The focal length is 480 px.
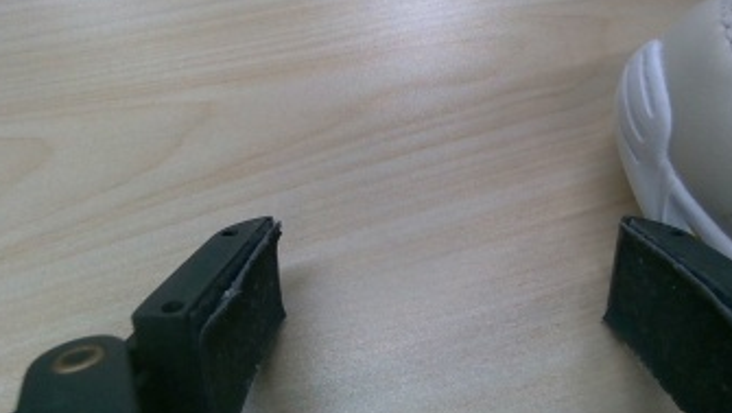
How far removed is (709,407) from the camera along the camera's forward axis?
6.3 centimetres

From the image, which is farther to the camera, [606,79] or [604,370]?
[606,79]

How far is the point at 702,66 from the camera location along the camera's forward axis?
77 millimetres

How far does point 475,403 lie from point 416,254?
0.036m

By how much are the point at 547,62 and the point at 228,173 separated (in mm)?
99

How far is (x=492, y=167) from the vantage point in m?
0.123

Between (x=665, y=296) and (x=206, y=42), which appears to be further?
(x=206, y=42)

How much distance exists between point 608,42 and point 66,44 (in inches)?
6.70

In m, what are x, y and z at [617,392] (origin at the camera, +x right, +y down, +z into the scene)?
(0.052, 0.038, 0.093)

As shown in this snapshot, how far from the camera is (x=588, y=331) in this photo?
10.0 cm

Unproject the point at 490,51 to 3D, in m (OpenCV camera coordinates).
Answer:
(0.039, -0.048, 0.144)

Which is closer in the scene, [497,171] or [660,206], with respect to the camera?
[660,206]

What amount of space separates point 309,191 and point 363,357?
4.5 cm

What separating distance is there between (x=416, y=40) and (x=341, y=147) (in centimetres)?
4.6

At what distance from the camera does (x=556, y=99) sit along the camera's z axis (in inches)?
5.25

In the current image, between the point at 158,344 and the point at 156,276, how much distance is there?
0.185ft

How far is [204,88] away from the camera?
0.144 meters

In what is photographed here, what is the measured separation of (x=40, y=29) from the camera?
16.1 cm

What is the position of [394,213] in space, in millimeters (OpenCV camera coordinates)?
(7, 2, 119)

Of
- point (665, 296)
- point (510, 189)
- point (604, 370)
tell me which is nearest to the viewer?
point (665, 296)

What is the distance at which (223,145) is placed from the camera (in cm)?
13.3

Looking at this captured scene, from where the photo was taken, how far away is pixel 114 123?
0.455 ft

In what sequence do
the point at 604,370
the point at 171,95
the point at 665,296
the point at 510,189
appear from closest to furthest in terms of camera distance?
the point at 665,296
the point at 604,370
the point at 510,189
the point at 171,95
